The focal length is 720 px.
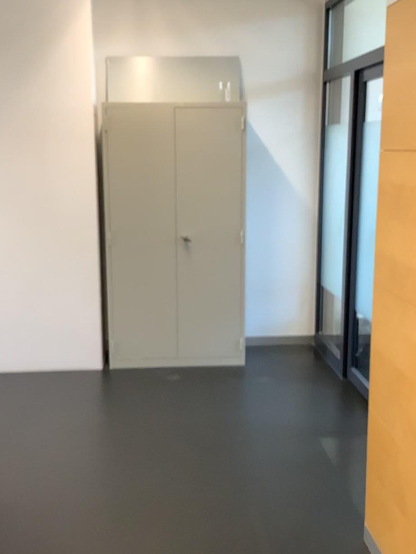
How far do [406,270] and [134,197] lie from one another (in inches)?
113

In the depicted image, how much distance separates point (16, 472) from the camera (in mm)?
3556

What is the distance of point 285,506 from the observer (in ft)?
10.7

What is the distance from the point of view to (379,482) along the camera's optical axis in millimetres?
2635

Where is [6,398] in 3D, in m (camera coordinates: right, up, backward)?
(-1.29, -0.78, -4.59)

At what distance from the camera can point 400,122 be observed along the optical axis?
2395 mm

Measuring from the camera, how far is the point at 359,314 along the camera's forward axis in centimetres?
474

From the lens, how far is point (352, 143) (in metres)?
4.83

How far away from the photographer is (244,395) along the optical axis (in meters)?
4.75

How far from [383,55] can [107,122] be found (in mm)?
2892

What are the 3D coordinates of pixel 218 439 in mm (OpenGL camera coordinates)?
(57, -898, -4008)

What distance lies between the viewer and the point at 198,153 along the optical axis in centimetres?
500

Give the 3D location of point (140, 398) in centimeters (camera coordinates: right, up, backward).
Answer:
(-43, -79, -466)

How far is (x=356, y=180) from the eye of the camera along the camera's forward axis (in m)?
4.78

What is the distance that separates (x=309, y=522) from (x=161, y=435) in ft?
3.88
